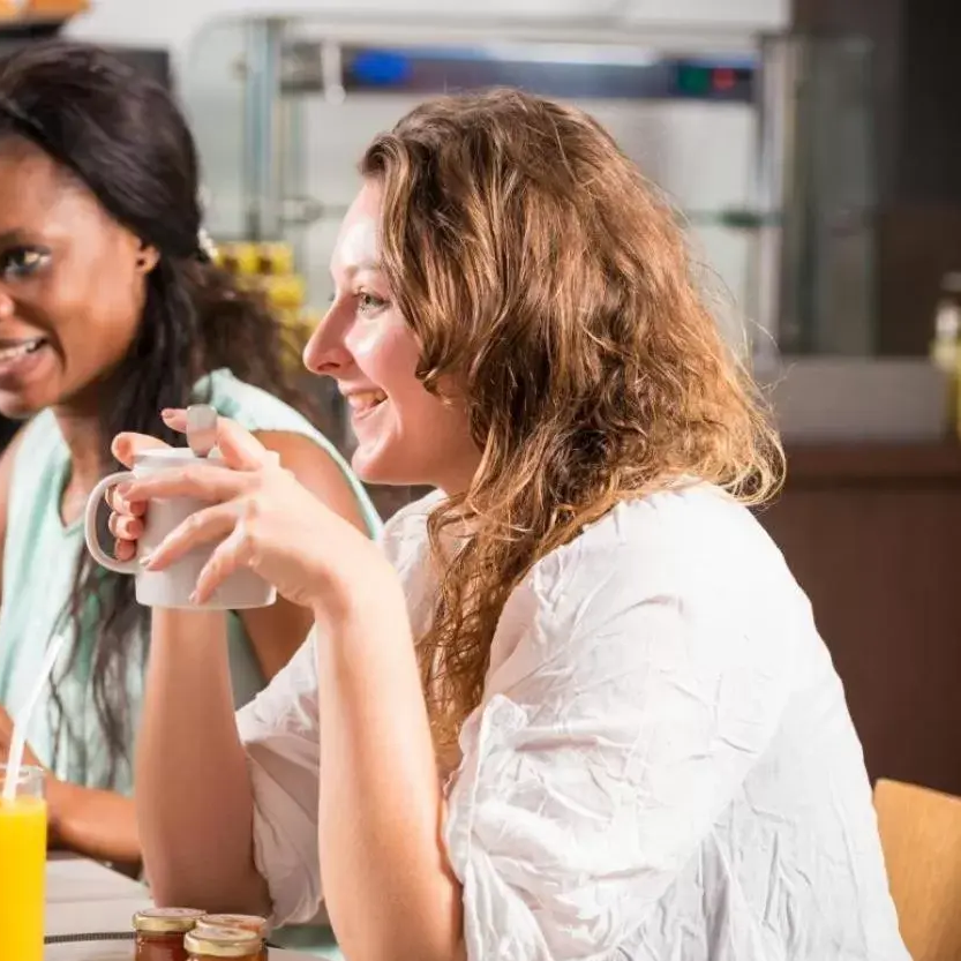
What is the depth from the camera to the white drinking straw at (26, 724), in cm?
224.9
